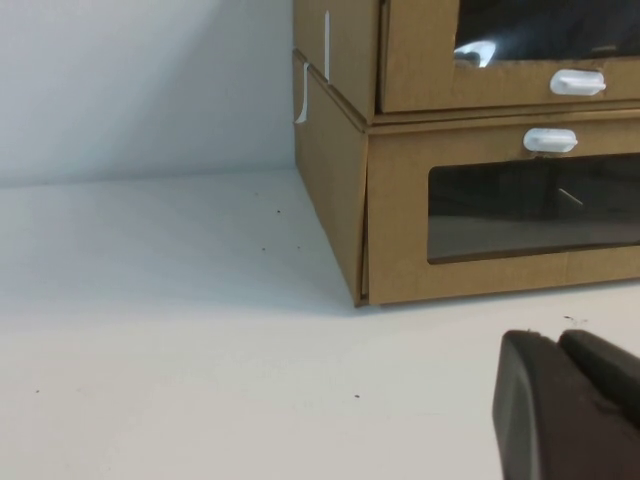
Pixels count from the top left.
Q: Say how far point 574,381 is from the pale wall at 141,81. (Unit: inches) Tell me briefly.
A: approx 27.5 inches
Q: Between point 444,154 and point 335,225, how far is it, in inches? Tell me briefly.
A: Looks like 5.9 inches.
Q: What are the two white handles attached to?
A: The brown cardboard-like cabinet
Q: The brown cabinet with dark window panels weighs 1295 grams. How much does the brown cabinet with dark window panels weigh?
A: The brown cabinet weighs 1295 grams.
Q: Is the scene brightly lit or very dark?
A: Brightly lit
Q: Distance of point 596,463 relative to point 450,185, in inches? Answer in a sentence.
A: That's roughly 15.2 inches.
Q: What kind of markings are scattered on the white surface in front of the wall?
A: Small dark specks
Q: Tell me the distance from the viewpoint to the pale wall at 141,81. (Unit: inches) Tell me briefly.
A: About 28.1 inches from the camera.
